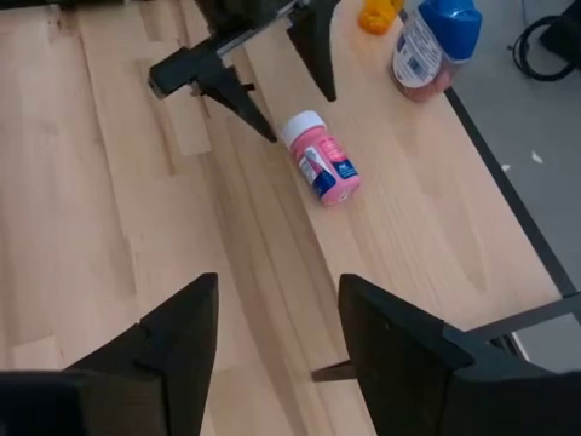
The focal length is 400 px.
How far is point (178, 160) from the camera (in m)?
0.52
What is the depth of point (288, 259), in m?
0.48
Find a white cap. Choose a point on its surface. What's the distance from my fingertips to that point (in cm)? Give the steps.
Where the fingertips would meet: pixel (285, 288), depth ≈ 10.9 cm
White cap: pixel (306, 120), depth ≈ 33.6 cm
Ahead = object depth - fingertip depth = 33.6 - 10.9 = 22.7 cm
Right of the fingertips ≈ 4.0 cm
Down from the fingertips ≈ -10.5 cm
Total distance = sqrt(ahead^2 + right^2 + down^2) = sqrt(22.7^2 + 4.0^2 + (-10.5)^2) = 25.3 cm
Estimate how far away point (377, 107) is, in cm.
40.2
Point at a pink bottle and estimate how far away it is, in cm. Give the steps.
Pixel: (328, 170)
Opposite edges: (295, 117), (345, 197)
Apparent span = sqrt((345 - 295)^2 + (197 - 117)^2) = 94 px
Actual span ≈ 8.1 cm
Distance from the camera = focal length * actual span / apparent span = 400 * 8.1 / 94 = 34.5 cm
